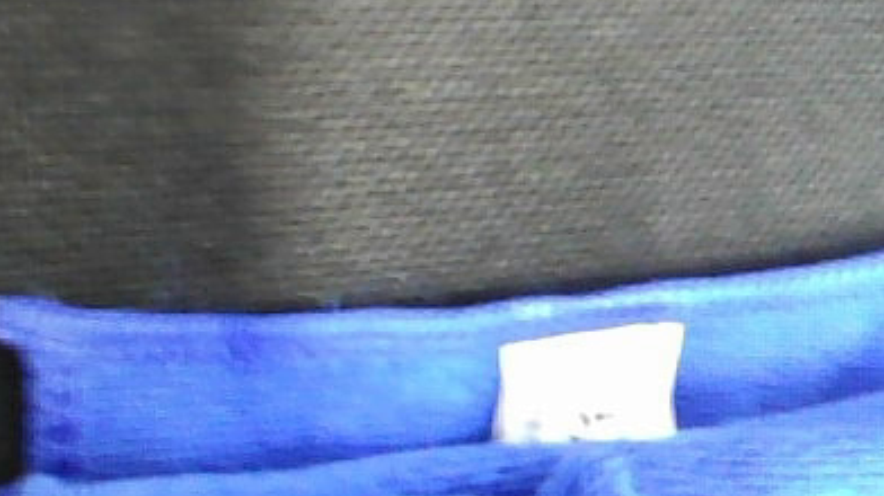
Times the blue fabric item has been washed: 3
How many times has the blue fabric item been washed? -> The blue fabric item has been washed 3 times.
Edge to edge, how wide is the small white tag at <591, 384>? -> 1.3 cm.
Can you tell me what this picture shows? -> It's a close-up of blue fabric with a white tag on it, lying against a grey-brown textured surface, with a bit of something black at the left edge.
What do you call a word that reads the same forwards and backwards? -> A palindrome
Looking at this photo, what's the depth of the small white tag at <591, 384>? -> 13.3 cm.
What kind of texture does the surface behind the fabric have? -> It has a woven-looking texture with fine rows running across it.
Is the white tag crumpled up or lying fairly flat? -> The white tag is lying fairly flat.
